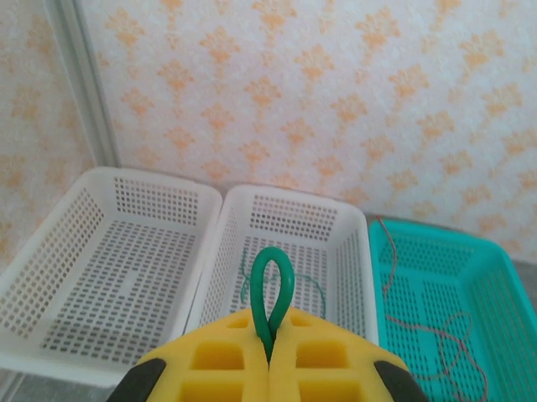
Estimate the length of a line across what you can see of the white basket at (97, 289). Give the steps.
True span ≈ 26.5 cm
Opposite edges: (20, 251), (190, 302)
Apparent span = sqrt((190 - 20)^2 + (302 - 251)^2) = 177 px
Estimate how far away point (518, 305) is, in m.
0.541
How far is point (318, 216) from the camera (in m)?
0.650
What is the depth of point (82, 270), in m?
0.581
